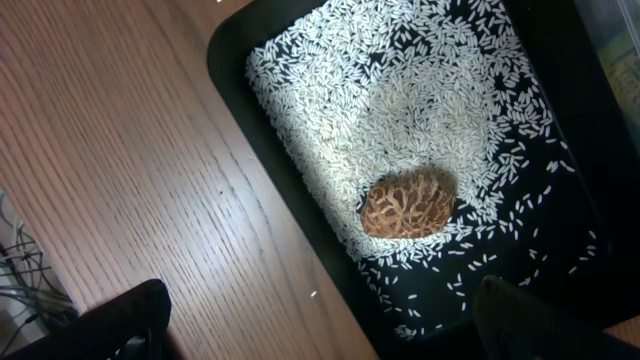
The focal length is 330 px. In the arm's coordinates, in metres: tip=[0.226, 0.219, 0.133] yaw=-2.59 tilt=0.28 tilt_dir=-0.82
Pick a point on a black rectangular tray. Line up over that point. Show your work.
Black rectangular tray: at (598, 298)
Spot straight below the gripper: (332, 193)
Offset right in the image ≈ 0.185 m
Offset up in the image ≈ -0.067 m
Image right, in the arm's axes = (cos(yaw), sin(yaw)) = (cos(-2.59), sin(-2.59)) = (-0.852, -0.524)
Image up, in the arm's axes = (-sin(yaw), cos(yaw)) = (0.524, -0.852)
Move = offset right · image right + offset up · image up = 0.185 · (-0.852, -0.524) + (-0.067) · (0.524, -0.852) = (-0.193, -0.040) m
Goal = tip + move = (0.226, 0.219) + (-0.193, -0.040) = (0.033, 0.179) m
Length of the move = √((-0.193)² + (-0.040)²) = 0.197 m
Lined up to begin with (within 0.02 m)? 0.197 ≥ 0.02, so no
